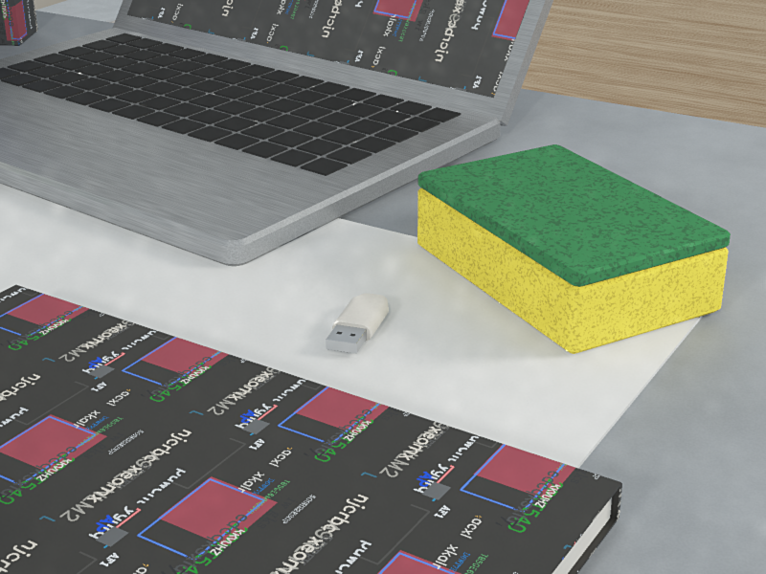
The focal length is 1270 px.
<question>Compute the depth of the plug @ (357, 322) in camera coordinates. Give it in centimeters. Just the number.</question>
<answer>48</answer>
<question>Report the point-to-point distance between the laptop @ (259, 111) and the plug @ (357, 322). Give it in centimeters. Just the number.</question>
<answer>24</answer>
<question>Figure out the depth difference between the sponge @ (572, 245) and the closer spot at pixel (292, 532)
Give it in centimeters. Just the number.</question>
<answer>12</answer>
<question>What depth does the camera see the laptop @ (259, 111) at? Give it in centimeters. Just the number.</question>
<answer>68</answer>
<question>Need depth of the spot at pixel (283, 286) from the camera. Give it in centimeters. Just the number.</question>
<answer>52</answer>
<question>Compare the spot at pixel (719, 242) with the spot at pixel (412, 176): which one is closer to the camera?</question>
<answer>spot at pixel (719, 242)</answer>
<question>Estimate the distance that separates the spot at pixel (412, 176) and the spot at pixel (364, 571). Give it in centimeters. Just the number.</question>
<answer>31</answer>
